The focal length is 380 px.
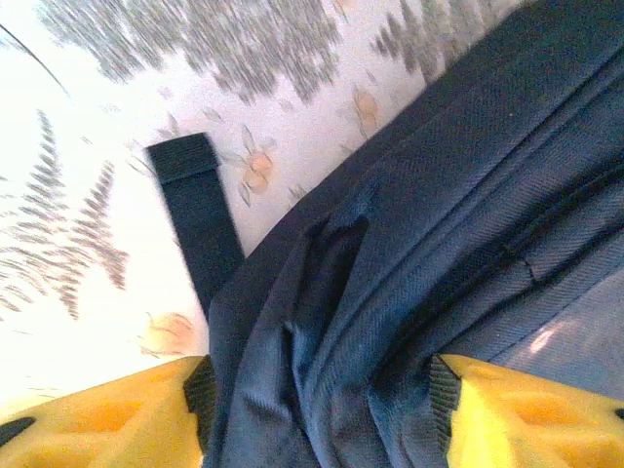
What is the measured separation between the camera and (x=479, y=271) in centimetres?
12.1

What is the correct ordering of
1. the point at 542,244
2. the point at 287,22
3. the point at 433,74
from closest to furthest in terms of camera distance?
the point at 542,244
the point at 287,22
the point at 433,74

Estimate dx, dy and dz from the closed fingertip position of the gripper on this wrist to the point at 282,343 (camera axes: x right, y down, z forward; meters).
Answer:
(-0.013, 0.001, 0.030)

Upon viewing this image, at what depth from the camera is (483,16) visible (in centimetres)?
21.2

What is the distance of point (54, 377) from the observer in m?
0.141

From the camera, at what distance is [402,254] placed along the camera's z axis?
0.117 m

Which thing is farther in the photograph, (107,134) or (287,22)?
(287,22)

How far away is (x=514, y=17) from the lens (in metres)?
0.214

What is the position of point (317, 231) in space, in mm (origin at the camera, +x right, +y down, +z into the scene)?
(1, -1, 142)

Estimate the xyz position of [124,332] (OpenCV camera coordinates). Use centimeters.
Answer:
(-7.6, 3.9, 14.9)

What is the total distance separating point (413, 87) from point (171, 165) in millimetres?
127

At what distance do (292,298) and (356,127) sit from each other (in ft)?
0.320

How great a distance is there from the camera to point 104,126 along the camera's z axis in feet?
0.470

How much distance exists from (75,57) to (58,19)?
1.3cm

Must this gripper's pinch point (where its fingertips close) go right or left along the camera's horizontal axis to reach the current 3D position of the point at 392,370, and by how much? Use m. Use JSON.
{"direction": "right", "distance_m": 0.022}

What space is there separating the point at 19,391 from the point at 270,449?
0.094 meters

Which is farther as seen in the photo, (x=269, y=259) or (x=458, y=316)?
(x=269, y=259)

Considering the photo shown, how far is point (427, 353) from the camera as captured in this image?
117 mm

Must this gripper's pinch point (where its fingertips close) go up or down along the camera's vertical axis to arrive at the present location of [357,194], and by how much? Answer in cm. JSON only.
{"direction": "up", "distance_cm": 4.9}

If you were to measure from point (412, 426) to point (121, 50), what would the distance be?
0.168 m

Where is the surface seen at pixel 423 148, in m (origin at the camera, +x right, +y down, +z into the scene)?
(0.038, -0.030, 0.133)

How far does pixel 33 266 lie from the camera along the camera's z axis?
13.6 centimetres

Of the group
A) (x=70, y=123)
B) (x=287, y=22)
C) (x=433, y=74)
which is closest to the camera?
(x=70, y=123)

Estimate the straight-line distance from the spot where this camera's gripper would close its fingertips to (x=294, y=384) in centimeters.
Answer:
3.5

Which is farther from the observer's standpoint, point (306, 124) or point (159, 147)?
point (306, 124)

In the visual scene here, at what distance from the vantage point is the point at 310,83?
0.174m

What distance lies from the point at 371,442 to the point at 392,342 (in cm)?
3.1
